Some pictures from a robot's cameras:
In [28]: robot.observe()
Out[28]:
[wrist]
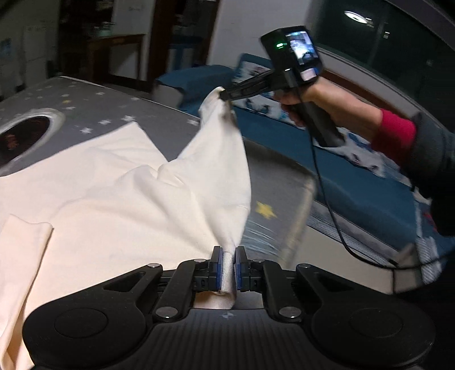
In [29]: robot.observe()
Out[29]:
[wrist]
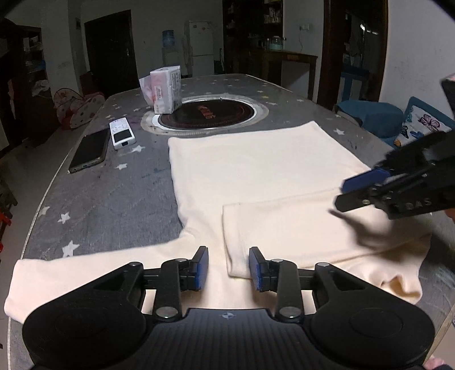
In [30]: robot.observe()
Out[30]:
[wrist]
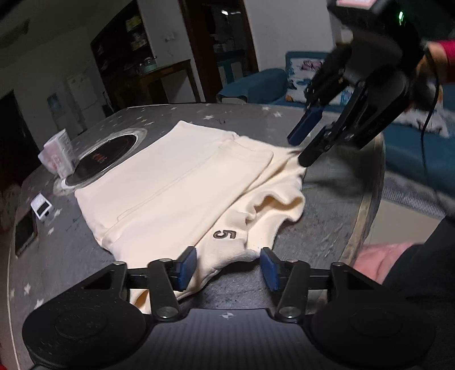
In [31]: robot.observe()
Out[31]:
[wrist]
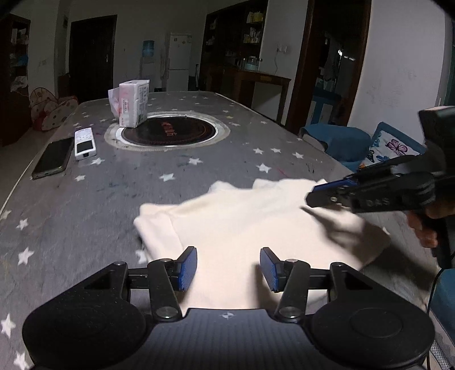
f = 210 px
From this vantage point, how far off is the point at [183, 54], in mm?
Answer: I'd say 3557 millimeters.
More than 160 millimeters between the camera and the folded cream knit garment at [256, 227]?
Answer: yes
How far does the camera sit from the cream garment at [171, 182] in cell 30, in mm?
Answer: 276 millimeters or so.
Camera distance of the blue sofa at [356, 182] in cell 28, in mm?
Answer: The depth is 1040 millimeters.
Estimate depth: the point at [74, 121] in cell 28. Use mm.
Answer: The point at [74, 121] in cell 28 sits about 346 millimeters away.
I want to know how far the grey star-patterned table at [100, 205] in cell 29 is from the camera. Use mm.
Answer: Close to 240 millimeters.
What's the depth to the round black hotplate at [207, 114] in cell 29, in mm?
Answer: Around 481 millimeters.
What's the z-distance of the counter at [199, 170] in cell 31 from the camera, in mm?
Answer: Estimated at 333 millimeters.
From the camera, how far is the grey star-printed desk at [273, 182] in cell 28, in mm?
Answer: Its depth is about 314 millimeters.
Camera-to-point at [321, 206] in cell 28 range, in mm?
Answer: It's 1123 millimeters away.
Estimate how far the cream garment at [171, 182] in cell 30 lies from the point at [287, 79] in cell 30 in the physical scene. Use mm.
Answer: roughly 1592 millimeters
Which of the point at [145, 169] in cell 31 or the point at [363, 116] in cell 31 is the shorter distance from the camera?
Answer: Closer: the point at [145, 169] in cell 31
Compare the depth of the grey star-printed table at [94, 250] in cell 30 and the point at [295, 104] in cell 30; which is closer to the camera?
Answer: The grey star-printed table at [94, 250] in cell 30 is nearer.
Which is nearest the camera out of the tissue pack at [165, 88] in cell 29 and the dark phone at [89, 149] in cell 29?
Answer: Should be the dark phone.
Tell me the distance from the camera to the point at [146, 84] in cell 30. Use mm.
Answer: It's about 1929 millimeters away.
